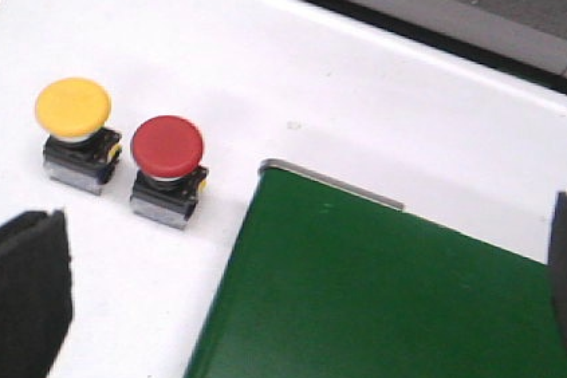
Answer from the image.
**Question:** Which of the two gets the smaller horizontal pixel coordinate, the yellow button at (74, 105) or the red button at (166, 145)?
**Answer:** the yellow button

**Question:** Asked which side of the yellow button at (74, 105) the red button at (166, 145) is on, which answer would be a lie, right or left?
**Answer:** left

